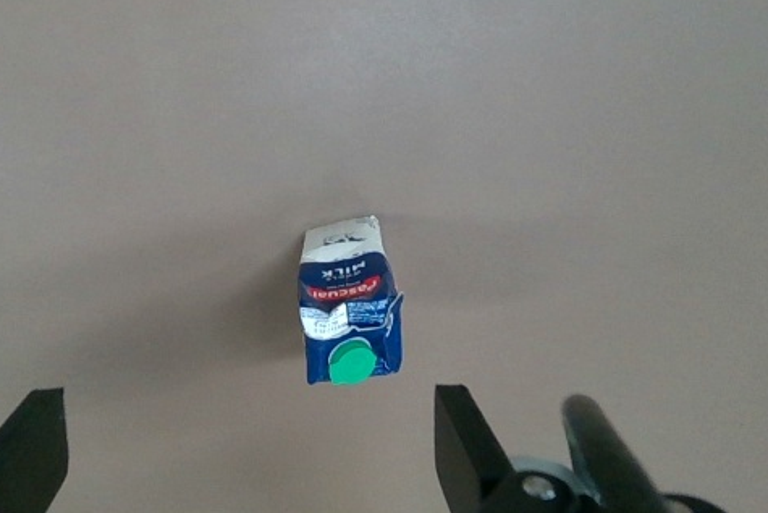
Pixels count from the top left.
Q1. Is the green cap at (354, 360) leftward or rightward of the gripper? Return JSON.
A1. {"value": "right"}

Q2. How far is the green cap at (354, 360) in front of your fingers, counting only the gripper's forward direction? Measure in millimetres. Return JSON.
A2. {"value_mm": 263}

